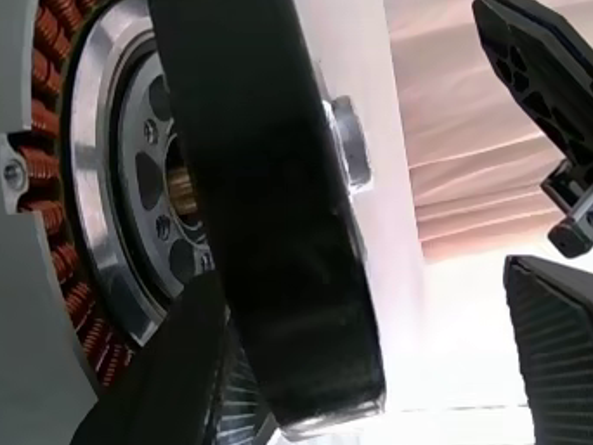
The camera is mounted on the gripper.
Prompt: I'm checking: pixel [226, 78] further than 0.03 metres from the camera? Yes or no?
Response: Yes

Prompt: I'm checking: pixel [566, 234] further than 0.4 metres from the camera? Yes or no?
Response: No

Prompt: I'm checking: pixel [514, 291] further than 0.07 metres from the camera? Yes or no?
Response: Yes

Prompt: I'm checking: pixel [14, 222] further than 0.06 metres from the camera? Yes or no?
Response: Yes

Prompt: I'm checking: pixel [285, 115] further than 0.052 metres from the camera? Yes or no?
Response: Yes

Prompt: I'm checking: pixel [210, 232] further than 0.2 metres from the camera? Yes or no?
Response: No

